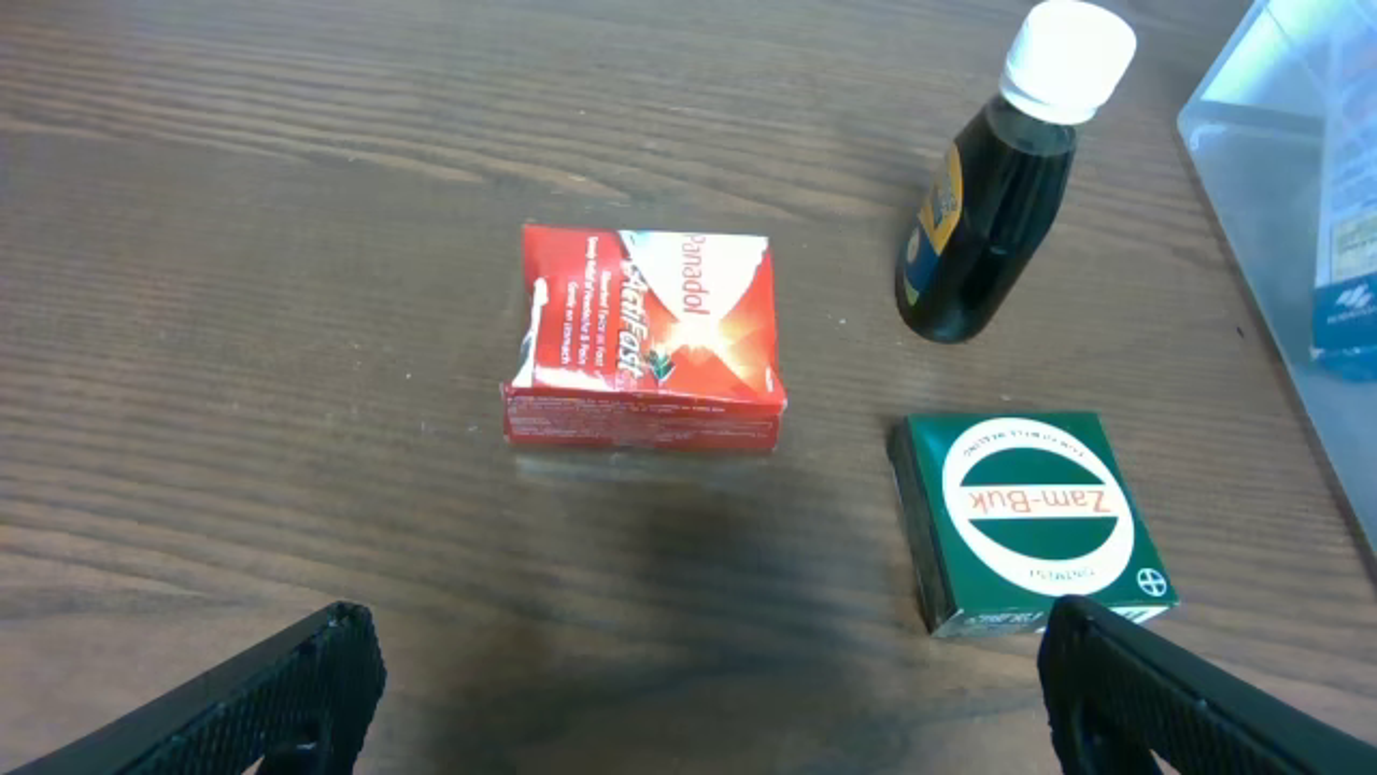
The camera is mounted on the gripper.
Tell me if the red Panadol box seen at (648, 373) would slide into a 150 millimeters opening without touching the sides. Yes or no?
yes

